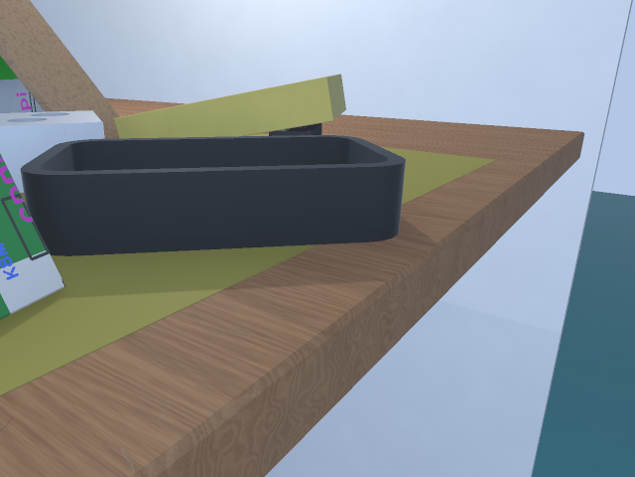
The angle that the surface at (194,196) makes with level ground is 90 deg.
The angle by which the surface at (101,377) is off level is 0 deg.
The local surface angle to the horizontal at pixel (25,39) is 53 deg.
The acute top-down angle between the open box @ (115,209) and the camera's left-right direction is 13 deg.
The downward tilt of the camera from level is 19 deg.
